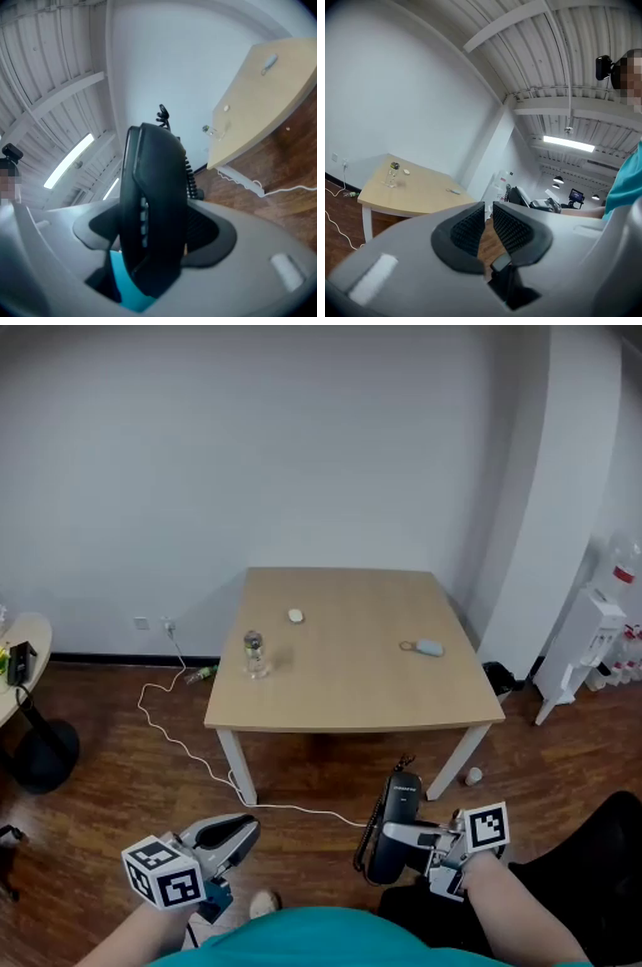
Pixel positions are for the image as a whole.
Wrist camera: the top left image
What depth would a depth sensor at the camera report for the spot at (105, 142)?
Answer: 2.09 m
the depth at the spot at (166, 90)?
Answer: 1.09 m
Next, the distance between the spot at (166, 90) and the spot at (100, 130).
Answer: 1.83 m
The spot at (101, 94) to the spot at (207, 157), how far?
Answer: 2.43 m
